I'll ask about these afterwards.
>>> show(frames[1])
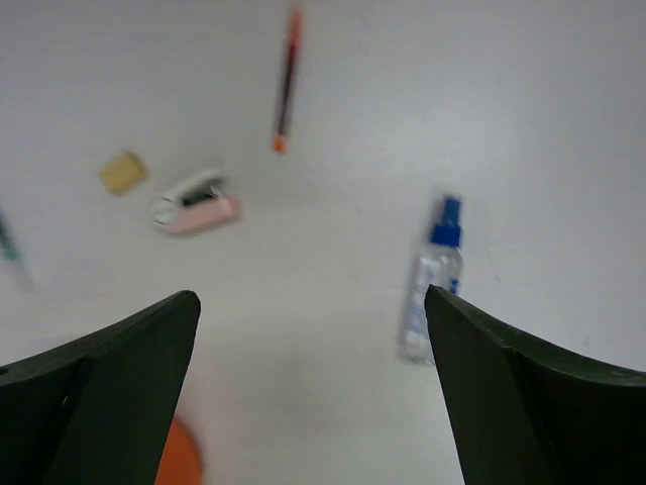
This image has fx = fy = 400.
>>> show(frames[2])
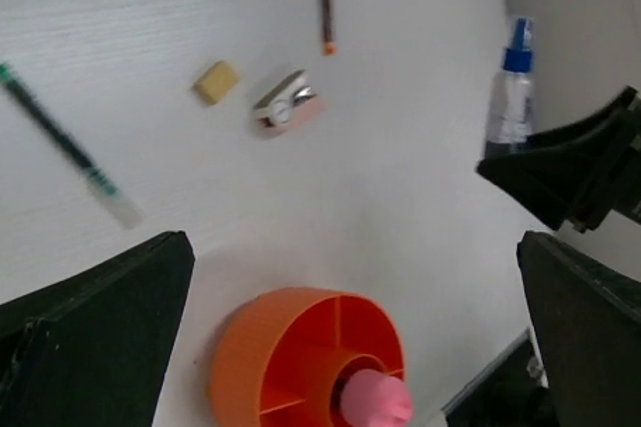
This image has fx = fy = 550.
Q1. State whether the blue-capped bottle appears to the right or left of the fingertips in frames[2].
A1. Right.

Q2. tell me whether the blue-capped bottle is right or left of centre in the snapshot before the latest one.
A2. Right.

